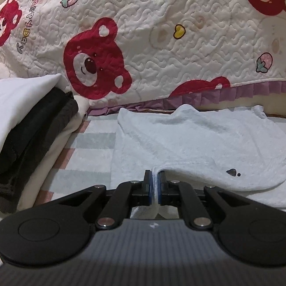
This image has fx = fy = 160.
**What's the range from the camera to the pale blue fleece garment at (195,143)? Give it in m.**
0.374 m

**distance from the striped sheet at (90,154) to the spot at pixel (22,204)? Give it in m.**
0.197 m

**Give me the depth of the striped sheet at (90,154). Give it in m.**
0.375 m

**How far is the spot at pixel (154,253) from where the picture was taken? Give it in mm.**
46 mm

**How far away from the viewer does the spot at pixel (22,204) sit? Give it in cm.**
22.5 cm

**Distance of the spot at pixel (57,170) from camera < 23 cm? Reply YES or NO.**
NO

